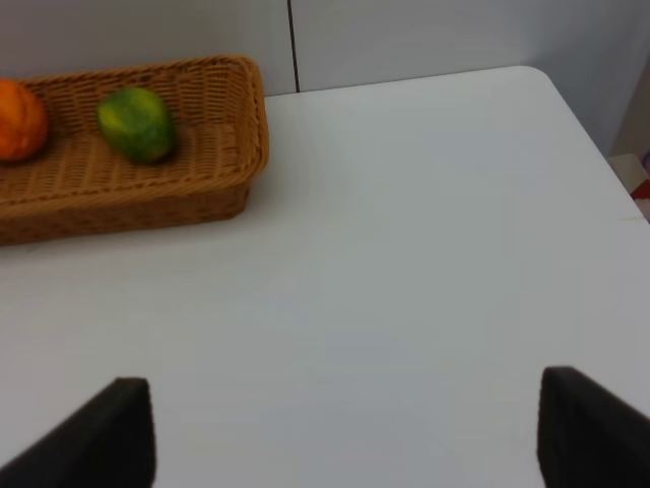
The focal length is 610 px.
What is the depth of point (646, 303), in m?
0.445
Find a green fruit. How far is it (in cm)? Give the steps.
Pixel: (134, 124)
Opposite edges: (109, 145), (166, 106)
Size in pixels = √((166 - 109)² + (145 - 106)²) = 69 px
True size ≈ 6.3 cm
Depth = focal length × true size / size in pixels = 610 × 6.3 / 69 = 55.7 cm
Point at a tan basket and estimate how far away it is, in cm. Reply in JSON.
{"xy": [132, 203], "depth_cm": 48.0}
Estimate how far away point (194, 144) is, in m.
0.609
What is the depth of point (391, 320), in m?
0.451
